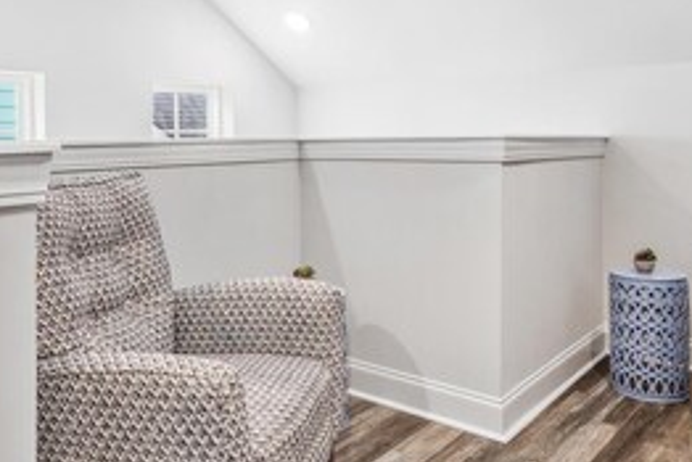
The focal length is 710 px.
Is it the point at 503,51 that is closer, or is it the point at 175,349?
the point at 175,349

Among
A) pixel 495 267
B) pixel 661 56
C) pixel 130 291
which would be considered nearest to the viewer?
pixel 130 291

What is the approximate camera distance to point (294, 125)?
15.7 feet

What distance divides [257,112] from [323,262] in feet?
5.40

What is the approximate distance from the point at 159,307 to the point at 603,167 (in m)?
2.32

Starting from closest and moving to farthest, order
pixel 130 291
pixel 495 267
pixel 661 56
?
pixel 130 291 < pixel 495 267 < pixel 661 56

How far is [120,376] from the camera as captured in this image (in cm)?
156

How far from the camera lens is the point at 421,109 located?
4.13 metres

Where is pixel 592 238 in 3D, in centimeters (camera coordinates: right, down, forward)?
(120, 2, 346)

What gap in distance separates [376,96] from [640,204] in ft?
5.47

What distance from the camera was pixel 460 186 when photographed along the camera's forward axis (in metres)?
2.70

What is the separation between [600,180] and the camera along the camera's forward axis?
11.5 ft

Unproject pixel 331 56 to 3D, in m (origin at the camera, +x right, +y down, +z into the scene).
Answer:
(-0.08, -1.07, 4.19)

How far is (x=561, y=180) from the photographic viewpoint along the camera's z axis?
306 cm

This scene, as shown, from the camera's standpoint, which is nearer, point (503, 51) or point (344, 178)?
point (344, 178)

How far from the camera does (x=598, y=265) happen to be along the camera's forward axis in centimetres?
355

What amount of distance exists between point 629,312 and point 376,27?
192 cm

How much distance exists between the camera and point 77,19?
345 centimetres

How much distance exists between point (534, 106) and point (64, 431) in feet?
9.42

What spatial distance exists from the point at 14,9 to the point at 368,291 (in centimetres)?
206

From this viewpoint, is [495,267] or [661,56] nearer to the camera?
[495,267]

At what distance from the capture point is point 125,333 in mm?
1998

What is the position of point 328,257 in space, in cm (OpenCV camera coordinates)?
(-7, 10, 316)
